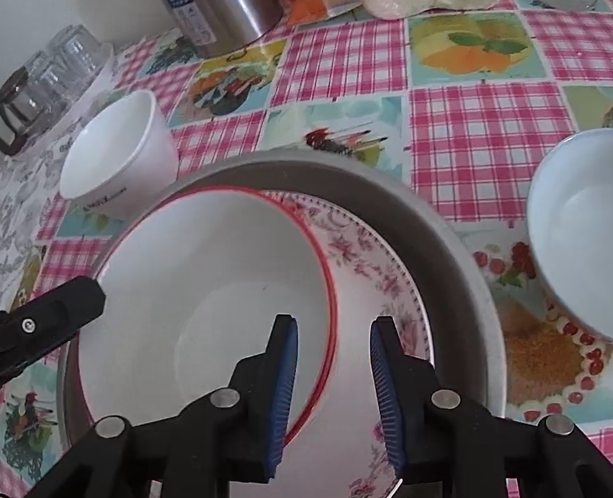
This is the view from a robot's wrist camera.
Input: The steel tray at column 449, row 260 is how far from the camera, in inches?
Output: 5.7in, roughly.
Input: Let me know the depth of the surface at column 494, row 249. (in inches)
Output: Looks like 7.8in.
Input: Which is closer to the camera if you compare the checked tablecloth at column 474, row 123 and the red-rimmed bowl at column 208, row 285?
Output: Pretty sure it's the red-rimmed bowl.
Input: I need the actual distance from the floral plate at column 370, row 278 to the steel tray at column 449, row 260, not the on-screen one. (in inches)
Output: Roughly 1.4in.
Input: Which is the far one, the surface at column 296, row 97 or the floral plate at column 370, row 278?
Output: The surface at column 296, row 97 is more distant.
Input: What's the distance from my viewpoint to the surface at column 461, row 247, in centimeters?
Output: I'd say 14.6cm.
